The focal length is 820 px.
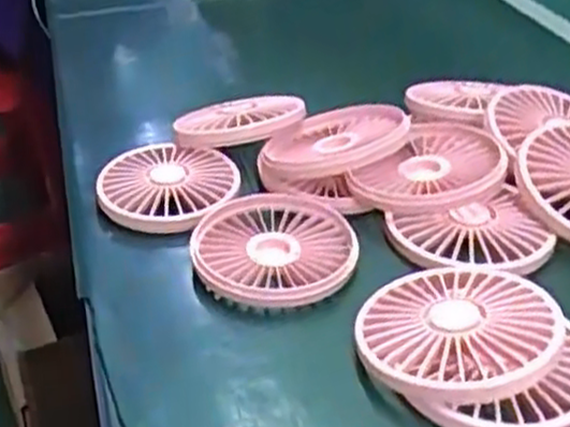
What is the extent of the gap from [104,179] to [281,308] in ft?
0.49

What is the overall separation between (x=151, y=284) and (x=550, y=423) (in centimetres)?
20.4

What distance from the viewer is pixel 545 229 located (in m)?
0.47

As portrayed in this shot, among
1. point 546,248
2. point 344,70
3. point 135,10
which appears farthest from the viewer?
point 344,70

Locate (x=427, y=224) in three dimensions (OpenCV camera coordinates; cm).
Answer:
(7.8, 0.6, 47.2)

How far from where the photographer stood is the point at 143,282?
443mm

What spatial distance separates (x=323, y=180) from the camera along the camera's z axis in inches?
19.66

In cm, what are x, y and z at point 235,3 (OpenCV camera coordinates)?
(-5.0, -21.3, 82.5)

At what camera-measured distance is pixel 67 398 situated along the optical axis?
0.96 meters

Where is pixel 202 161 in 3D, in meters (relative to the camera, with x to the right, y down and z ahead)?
(-0.053, -0.033, 0.522)

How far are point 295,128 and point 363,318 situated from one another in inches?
7.10

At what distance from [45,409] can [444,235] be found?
68.9 centimetres

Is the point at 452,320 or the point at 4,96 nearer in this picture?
the point at 452,320

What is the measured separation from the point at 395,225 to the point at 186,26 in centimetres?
41.6

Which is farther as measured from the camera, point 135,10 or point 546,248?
point 135,10

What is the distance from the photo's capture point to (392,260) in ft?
1.55

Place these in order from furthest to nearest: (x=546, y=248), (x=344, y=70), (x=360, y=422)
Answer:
(x=344, y=70) > (x=546, y=248) > (x=360, y=422)

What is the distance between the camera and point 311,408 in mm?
374

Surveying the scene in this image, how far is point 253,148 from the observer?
53.3 cm

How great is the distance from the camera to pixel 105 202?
0.48 metres

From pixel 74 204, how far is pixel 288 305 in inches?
6.19

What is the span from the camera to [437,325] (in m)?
0.39

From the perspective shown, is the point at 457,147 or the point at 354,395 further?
the point at 457,147
